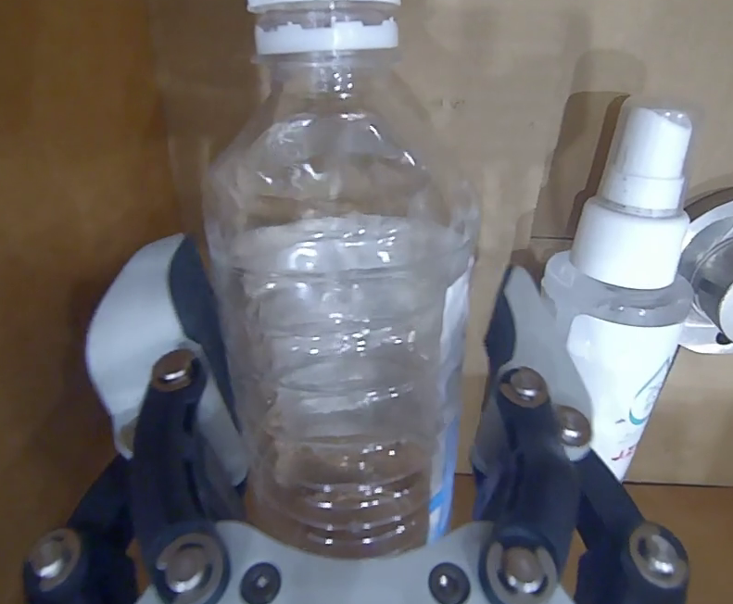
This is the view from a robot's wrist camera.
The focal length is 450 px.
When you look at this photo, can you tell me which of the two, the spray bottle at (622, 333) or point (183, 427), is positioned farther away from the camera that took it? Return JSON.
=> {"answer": "spray bottle at (622, 333)"}
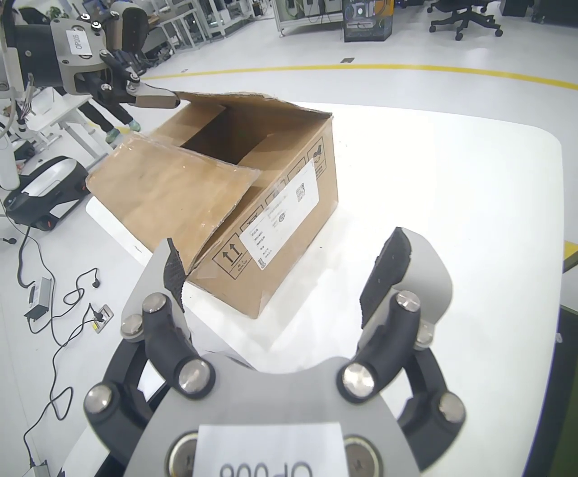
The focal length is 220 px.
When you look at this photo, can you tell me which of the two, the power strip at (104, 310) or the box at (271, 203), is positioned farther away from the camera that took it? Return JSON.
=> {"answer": "power strip"}
